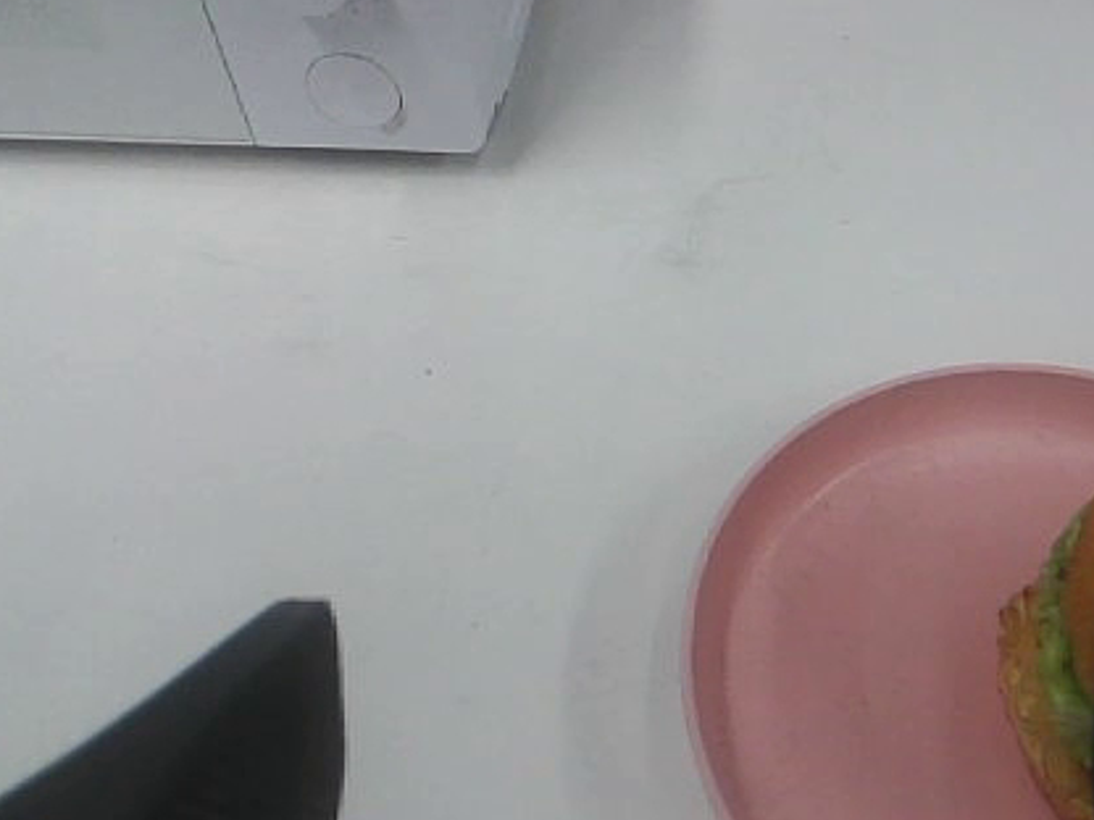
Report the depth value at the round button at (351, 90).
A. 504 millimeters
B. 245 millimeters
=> A
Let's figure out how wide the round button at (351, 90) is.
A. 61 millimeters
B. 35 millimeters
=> B
